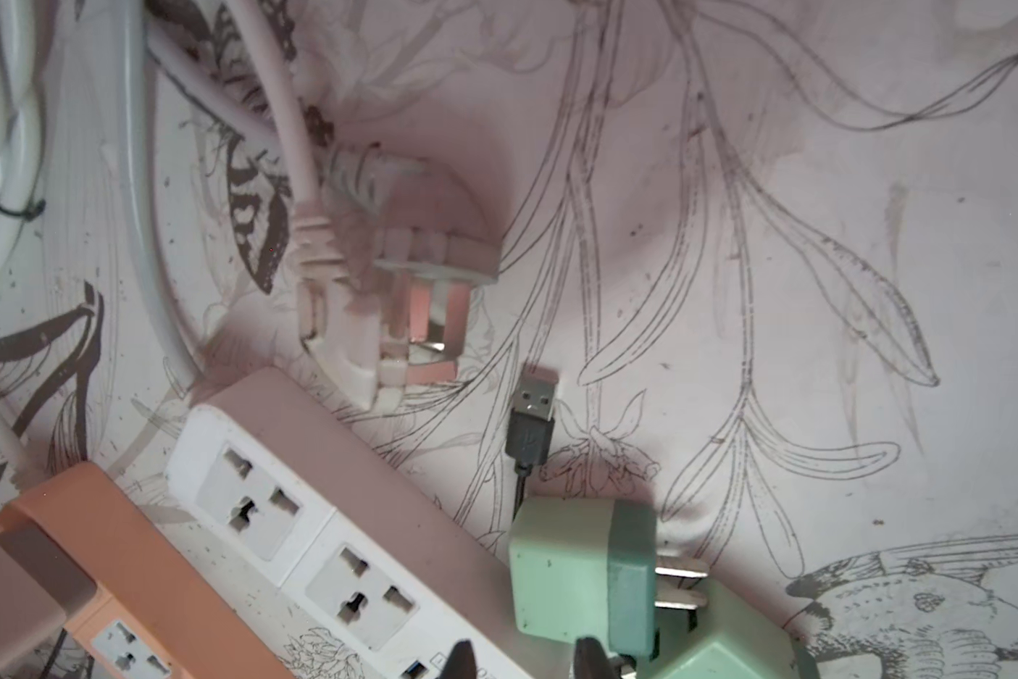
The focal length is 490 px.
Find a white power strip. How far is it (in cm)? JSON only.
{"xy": [277, 480], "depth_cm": 16.1}
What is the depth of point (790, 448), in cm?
14.8
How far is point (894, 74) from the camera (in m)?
0.112
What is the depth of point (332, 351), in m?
0.135
